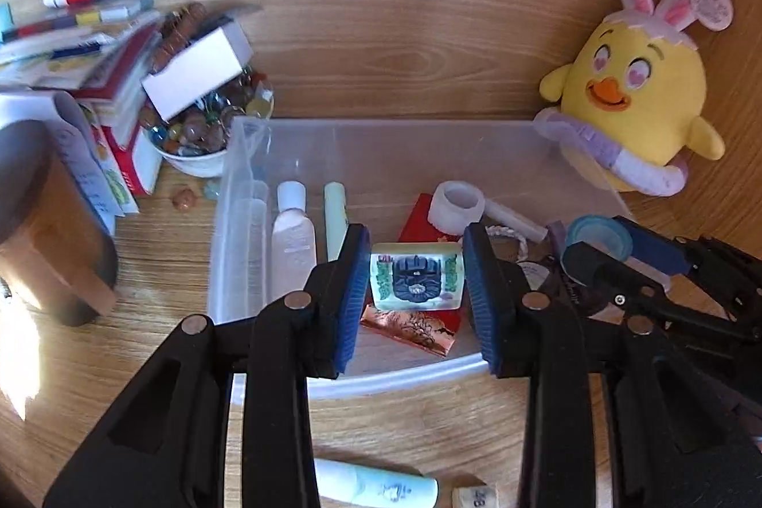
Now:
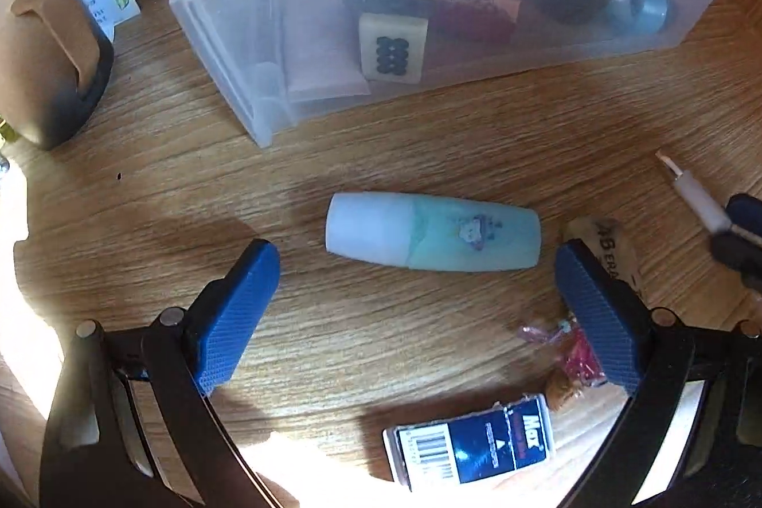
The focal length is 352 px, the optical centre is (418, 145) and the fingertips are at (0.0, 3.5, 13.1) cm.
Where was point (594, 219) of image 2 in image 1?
[474, 488]
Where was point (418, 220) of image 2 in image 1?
[359, 483]
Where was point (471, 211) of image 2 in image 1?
[392, 481]
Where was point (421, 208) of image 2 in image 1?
[361, 476]
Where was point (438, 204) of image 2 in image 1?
[372, 474]
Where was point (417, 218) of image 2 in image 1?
[358, 482]
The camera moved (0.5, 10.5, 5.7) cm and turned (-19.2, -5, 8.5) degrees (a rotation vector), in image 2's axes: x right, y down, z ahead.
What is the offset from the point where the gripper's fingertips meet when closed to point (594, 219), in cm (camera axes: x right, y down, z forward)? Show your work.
Same point in image 1: (474, 488)
Lens distortion: too large to triangulate
Depth by eye ≈ 11.5 cm
Right of the camera ≈ 6.4 cm
Down from the camera ≈ 2.7 cm
From the fingertips = (right, down, depth) − fingertips = (6.4, 2.7, 11.5) − (0.0, 3.5, 13.1) = (6.4, -0.8, -1.6) cm
Between the fingers? no
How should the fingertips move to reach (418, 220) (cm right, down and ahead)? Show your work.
Same point in image 1: (359, 483)
Lens distortion: too large to triangulate
Depth by eye ≈ 11.1 cm
Right of the camera = (x − centre x) × depth ÷ focal length = (418 − 418) × 11.1 ÷ 352 = 0.0 cm
Down from the camera = (y − centre y) × depth ÷ focal length = (220 − 145) × 11.1 ÷ 352 = 2.4 cm
From the fingertips = (right, down, depth) − fingertips = (0.0, 2.4, 11.1) − (0.0, 3.5, 13.1) = (0.0, -1.1, -2.0) cm
Between the fingers? maybe
